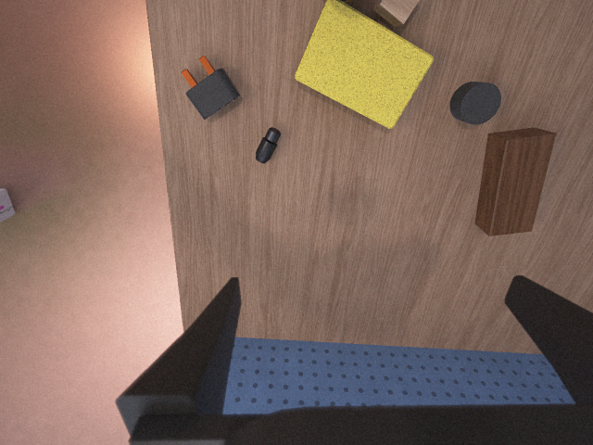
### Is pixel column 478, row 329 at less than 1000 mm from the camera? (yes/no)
yes

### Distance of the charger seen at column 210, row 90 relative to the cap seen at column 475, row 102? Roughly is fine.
about 259 mm

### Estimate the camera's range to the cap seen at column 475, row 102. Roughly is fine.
about 300 mm

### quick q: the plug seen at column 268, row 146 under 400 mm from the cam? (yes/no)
yes

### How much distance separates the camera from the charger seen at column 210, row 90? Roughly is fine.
about 295 mm

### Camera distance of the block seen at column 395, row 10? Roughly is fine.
about 263 mm

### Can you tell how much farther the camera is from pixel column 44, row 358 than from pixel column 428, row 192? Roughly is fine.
about 1128 mm

